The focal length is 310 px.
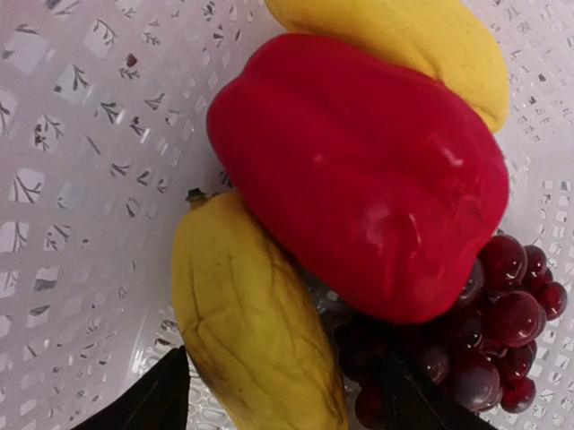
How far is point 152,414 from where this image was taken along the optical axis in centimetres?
6.3

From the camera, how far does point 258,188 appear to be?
2.94 inches

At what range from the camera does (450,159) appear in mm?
65

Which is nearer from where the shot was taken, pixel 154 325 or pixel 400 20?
pixel 400 20

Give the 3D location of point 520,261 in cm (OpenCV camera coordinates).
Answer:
(8.4, 1.8, 8.6)

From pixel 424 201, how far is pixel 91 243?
0.409ft

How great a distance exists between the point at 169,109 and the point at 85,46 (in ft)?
0.189

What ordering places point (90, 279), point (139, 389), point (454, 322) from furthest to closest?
point (90, 279) > point (454, 322) > point (139, 389)

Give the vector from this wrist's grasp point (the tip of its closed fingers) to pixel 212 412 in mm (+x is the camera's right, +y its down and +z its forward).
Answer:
(-36, 47, 31)

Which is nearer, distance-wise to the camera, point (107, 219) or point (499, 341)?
point (499, 341)

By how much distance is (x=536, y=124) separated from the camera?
0.178 meters

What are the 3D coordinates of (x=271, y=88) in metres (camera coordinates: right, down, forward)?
(-0.003, -0.032, 0.076)

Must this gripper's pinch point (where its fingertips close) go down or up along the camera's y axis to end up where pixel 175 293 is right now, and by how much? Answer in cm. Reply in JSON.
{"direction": "up", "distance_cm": 2.7}

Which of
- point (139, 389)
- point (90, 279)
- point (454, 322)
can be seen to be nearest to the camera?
point (139, 389)

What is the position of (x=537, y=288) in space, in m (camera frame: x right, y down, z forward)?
(0.125, 0.039, 0.112)

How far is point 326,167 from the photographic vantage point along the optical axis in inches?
2.72

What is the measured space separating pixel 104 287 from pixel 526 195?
26.3cm

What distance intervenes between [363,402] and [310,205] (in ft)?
0.252

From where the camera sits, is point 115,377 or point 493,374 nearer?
point 493,374

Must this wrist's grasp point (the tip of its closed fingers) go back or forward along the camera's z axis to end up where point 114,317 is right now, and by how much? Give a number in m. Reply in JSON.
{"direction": "forward", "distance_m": 0.019}

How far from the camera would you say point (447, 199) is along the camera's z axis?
66mm

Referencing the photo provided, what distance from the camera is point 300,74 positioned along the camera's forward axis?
0.075m

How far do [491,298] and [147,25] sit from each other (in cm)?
18.3

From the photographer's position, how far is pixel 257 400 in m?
0.079

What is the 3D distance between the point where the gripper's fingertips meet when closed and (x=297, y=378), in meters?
0.015

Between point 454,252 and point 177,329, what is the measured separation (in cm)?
10.9

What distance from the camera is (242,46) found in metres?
0.126
